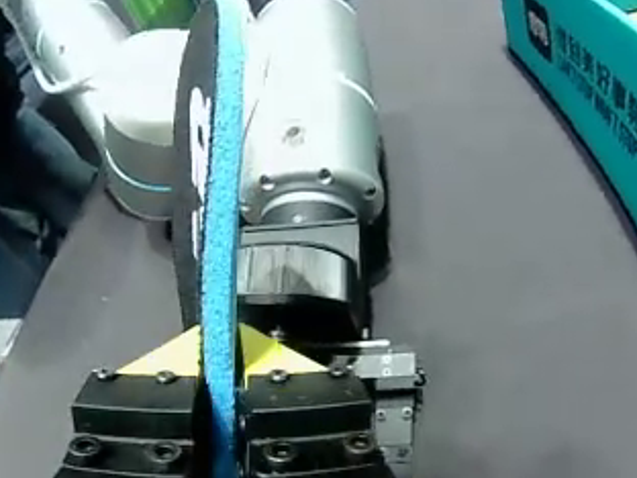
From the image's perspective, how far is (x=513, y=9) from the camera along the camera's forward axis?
39.9cm

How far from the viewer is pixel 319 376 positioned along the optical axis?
3.69 inches

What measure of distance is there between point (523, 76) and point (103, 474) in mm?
505

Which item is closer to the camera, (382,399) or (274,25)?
(382,399)

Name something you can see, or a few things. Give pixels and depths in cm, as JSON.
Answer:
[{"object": "insole", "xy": [217, 174], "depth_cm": 9.2}]

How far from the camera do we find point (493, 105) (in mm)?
416

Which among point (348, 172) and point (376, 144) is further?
point (376, 144)

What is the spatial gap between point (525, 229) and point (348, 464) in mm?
286

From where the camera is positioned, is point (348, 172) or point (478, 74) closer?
point (348, 172)

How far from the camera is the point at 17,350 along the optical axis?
1.277ft

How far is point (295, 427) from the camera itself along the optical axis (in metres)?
0.08

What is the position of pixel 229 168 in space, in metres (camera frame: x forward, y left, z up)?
(0.092, 0.019, 0.015)

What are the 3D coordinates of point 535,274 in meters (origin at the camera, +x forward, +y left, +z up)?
(0.286, -0.159, -0.031)

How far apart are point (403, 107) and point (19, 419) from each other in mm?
520

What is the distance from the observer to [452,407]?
0.25 m

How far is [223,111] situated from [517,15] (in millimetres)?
439

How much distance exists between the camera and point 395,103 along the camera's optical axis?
47.6 centimetres

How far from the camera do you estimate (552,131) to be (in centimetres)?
36.4
